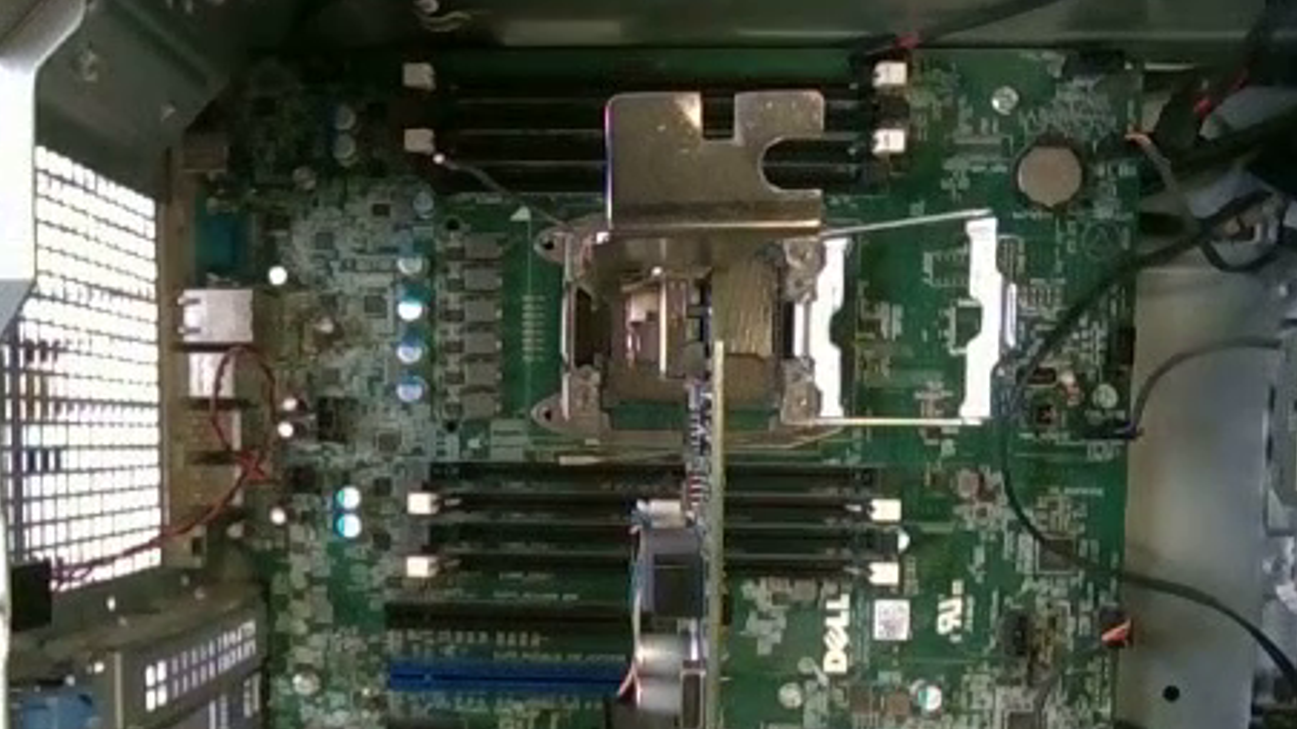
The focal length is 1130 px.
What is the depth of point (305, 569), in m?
0.384
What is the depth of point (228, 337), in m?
0.348
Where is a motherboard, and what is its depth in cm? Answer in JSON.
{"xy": [469, 414], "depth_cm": 37.0}
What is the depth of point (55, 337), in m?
0.279
